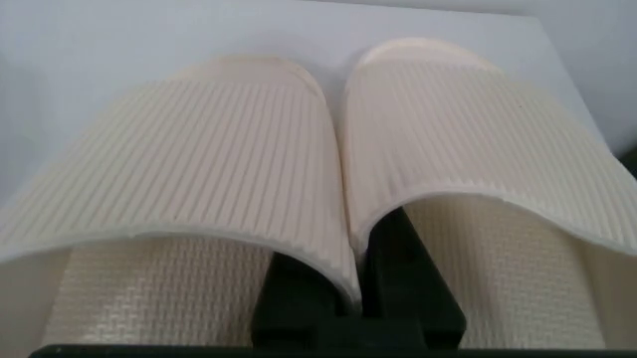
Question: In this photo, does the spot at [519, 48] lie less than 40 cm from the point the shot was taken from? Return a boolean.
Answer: true

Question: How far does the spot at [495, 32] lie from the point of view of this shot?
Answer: 21.9 cm

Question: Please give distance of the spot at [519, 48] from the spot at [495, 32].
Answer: 1.9 cm

